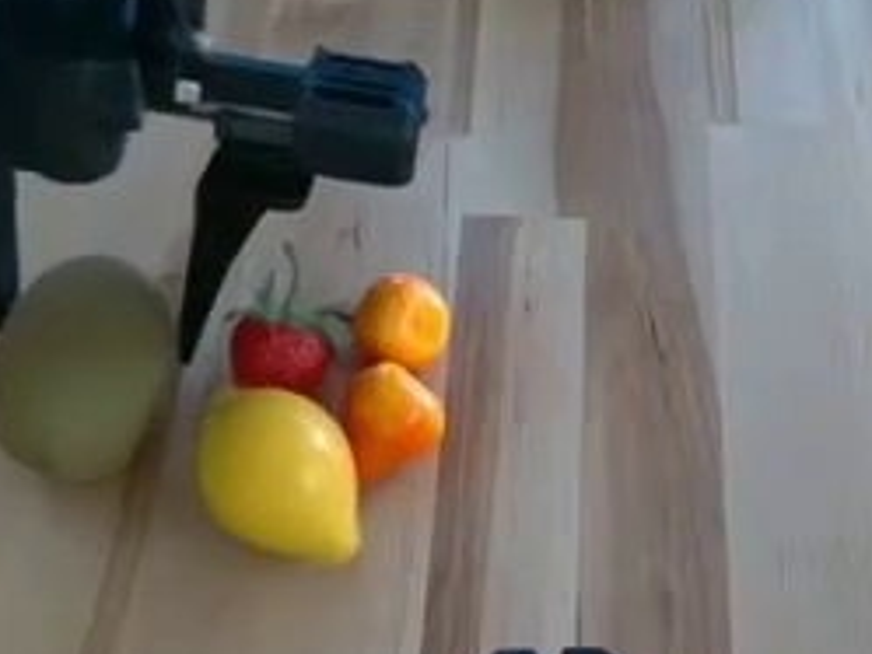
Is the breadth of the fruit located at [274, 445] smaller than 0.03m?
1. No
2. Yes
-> 1.
